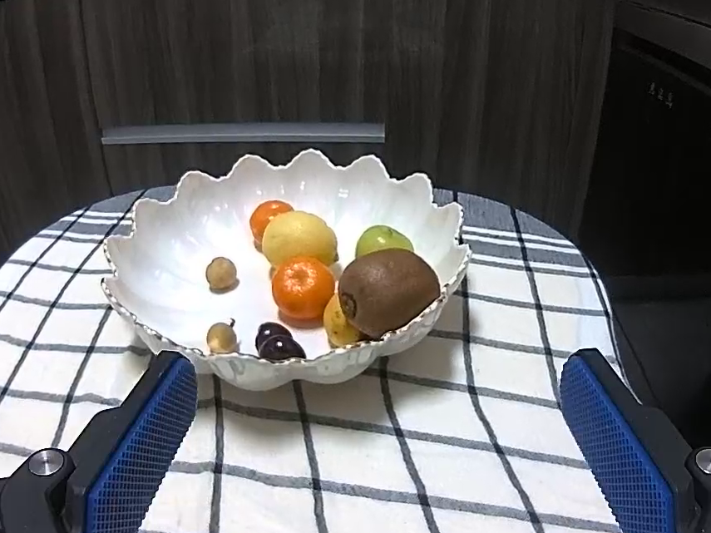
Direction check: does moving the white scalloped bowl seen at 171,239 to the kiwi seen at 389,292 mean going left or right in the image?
right
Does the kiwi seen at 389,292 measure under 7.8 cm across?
Yes
